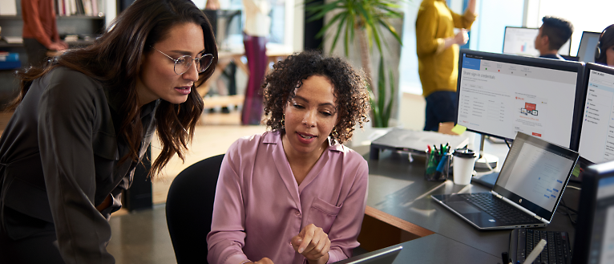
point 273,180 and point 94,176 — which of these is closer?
point 94,176

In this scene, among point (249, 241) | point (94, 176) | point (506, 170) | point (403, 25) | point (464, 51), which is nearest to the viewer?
point (94, 176)

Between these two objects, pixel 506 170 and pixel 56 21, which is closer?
pixel 506 170

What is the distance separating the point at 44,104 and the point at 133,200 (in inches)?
86.1

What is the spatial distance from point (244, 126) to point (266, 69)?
53cm

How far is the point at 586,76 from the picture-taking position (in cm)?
174

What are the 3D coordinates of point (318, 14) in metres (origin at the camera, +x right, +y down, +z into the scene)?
(0.10, -0.97, 4.21)

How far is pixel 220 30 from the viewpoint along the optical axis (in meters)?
3.52

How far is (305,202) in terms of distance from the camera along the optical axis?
4.83 feet

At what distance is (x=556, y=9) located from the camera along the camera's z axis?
14.7 feet

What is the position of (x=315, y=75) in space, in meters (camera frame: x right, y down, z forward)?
(0.02, -0.16, 1.45)

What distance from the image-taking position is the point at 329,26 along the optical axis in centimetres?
422

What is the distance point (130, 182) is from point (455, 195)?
1.10m

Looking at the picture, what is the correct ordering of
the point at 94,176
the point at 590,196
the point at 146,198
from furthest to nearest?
1. the point at 146,198
2. the point at 94,176
3. the point at 590,196

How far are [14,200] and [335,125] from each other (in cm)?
90

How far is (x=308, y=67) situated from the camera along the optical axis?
147 centimetres

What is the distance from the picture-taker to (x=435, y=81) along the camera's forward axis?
11.0 ft

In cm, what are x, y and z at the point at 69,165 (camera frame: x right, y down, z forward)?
(-53, 8, 114)

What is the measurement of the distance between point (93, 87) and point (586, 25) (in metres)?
4.38

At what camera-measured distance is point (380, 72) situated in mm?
4491

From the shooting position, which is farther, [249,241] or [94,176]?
[249,241]

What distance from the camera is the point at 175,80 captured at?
1324 mm

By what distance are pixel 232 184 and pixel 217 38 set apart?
2.30 m
